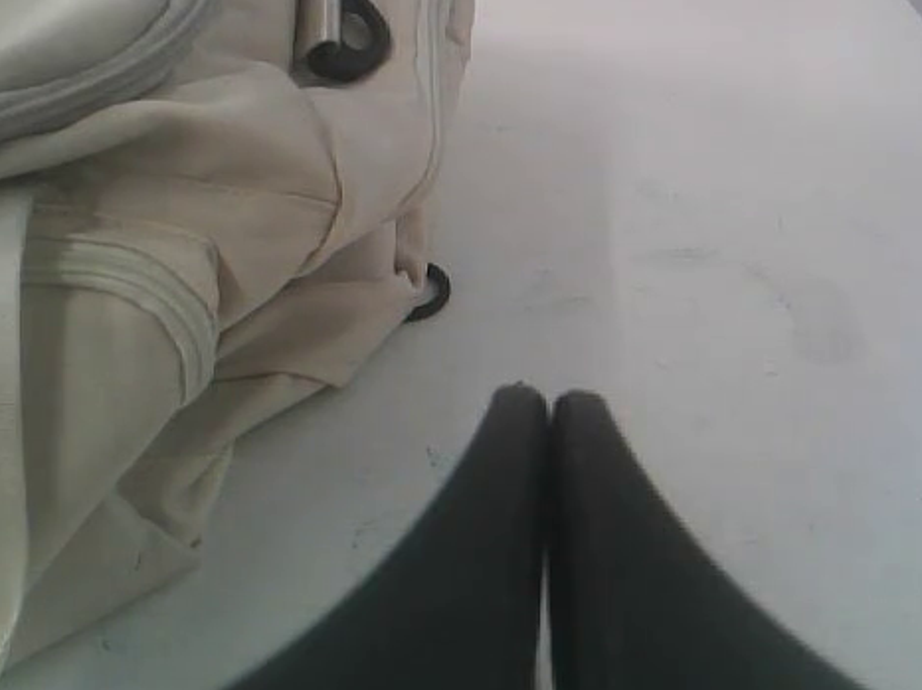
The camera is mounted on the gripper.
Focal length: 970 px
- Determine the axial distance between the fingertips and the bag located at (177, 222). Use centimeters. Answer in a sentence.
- In the gripper's forward direction, the gap from the tips to the bag located at (177, 222) measures 12.2 cm.
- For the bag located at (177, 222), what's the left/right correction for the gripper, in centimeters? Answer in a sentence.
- The left-right offset of the bag located at (177, 222) with respect to the end effector is 8.9 cm left.
